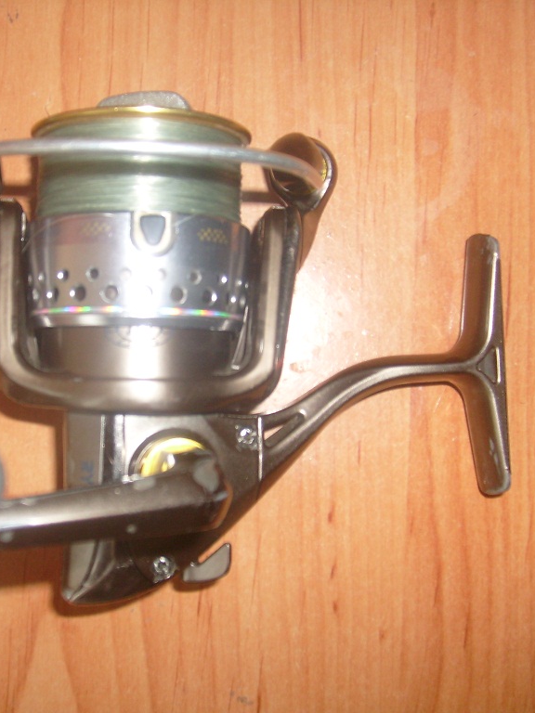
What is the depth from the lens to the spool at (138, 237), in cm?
22.0
